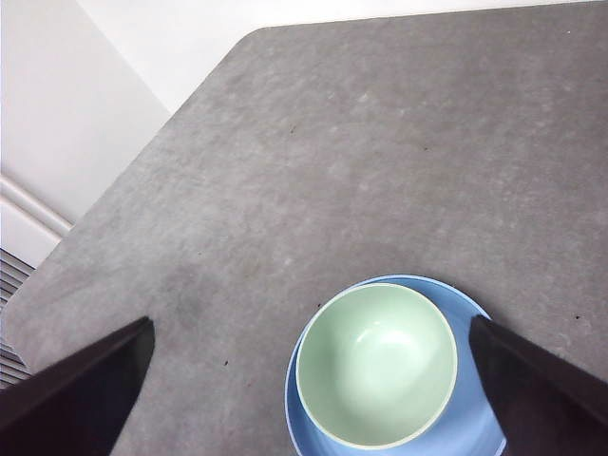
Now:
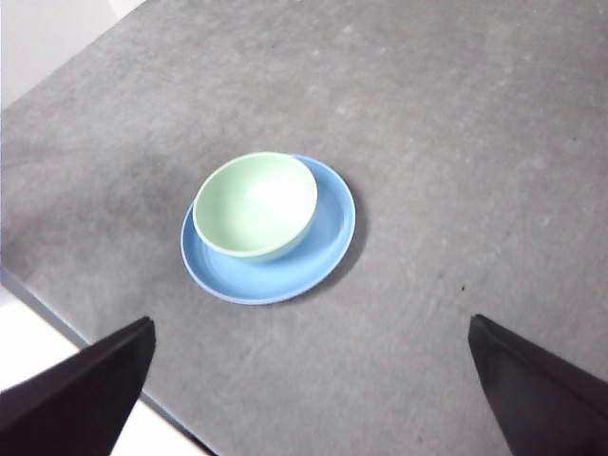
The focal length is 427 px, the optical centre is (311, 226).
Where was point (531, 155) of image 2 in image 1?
[592, 207]
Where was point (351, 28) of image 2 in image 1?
[367, 96]
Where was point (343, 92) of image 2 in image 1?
[364, 167]
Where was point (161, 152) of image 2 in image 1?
[193, 261]
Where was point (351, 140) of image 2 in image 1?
[377, 219]
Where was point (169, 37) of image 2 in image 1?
[199, 141]
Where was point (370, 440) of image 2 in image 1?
out of view
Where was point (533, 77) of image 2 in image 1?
[579, 110]
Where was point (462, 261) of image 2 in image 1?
hidden
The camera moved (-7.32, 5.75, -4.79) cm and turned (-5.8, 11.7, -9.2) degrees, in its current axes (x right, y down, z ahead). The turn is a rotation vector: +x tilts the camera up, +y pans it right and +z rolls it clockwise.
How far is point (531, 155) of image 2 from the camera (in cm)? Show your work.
Match in image 1: (592, 207)
Lens distortion: small
Corrected for the turn = (592, 207) rotated by (5.8, -11.7, 9.2) degrees = (484, 202)
Shift in x = 484 - 531 = -47 px
Pixels from centre = 484 - 311 = 173 px
Depth = (focal length · move right - pixels from centre · move ahead) / shift = (427 · (-7.32) - 173 · (-4.79)) / (-47) = (-3125.64 - (-828.67)) / (-47) = -2296.97 / (-47) = 48.9 cm
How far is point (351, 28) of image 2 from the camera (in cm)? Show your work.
Match in image 1: (367, 96)
Lens distortion: small
Corrected for the turn = (367, 96) rotated by (5.8, -11.7, 9.2) degrees = (304, 53)
Shift in x = 304 - 351 = -47 px
Pixels from centre = 304 - 311 = -7 px
Depth = (focal length · move right - pixels from centre · move ahead) / shift = (427 · (-7.32) - (-7) · (-4.79)) / (-47) = (-3125.64 - 33.53) / (-47) = -3159.17 / (-47) = 67.2 cm
